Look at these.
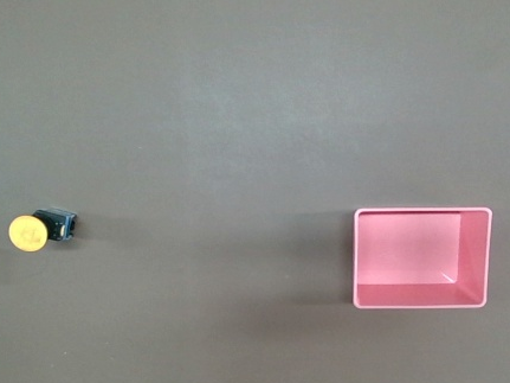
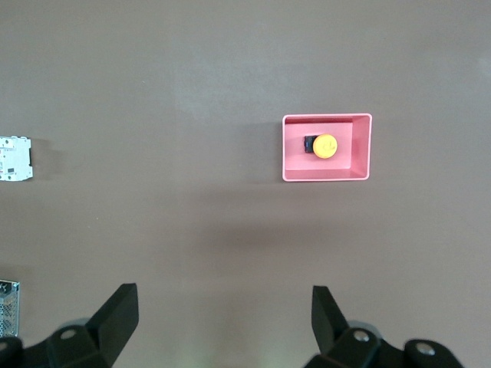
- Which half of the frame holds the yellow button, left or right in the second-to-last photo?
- Left.
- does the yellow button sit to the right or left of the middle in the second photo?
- Right.
